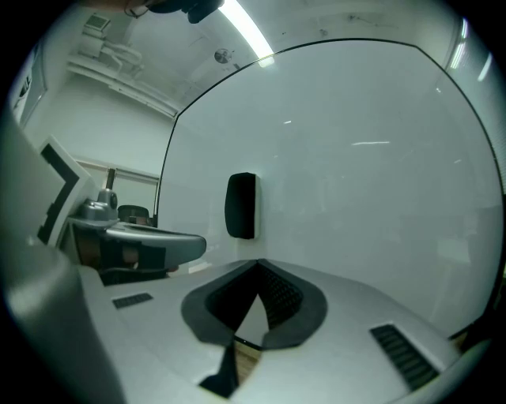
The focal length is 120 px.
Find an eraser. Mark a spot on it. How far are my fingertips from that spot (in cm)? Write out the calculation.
Where the fingertips would meet: pixel (247, 256), depth ≈ 10.7 cm
Eraser: pixel (241, 205), depth ≈ 19.0 cm
Ahead = object depth - fingertip depth = 19.0 - 10.7 = 8.3 cm
Right of the fingertips ≈ -1.5 cm
Down from the fingertips ≈ -4.5 cm
Straight-line distance = √(ahead² + right² + down²) = √(8.3² + (-1.5)² + (-4.5)²) = 9.6 cm
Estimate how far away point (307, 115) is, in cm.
17.9
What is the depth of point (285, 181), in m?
0.19
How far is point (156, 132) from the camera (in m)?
1.52
